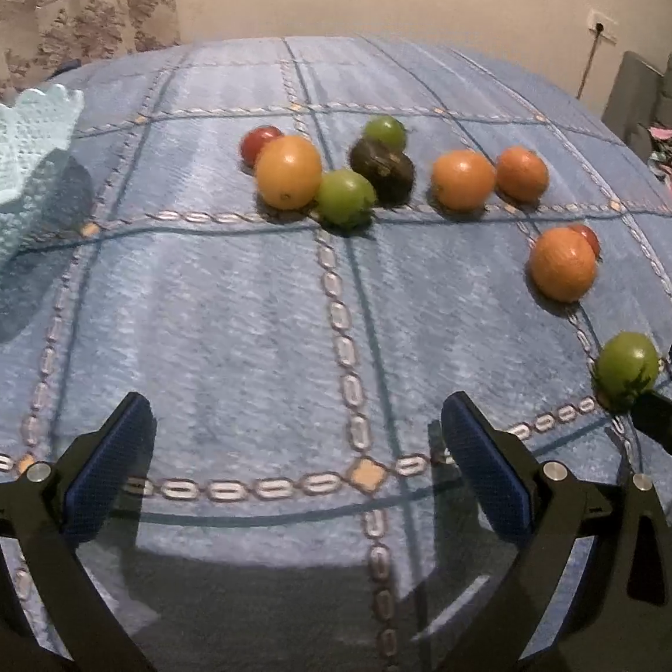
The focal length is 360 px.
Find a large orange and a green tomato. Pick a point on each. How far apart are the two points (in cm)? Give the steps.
Large orange: pixel (288, 170), depth ~ 16.4 cm
Green tomato: pixel (347, 196), depth ~ 16.3 cm
Difference in the image plane ~ 3.0 cm
Depth difference = 16.4 - 16.3 = 0.1 cm
Total distance = sqrt(difference in the image plane**2 + depth difference**2) = sqrt(3.0**2 + 0.1**2) = 3.0 cm
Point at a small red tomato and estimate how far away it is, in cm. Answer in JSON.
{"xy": [593, 238], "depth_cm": 15.3}
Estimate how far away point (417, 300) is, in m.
0.15
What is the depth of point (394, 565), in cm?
9.0
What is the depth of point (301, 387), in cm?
12.8
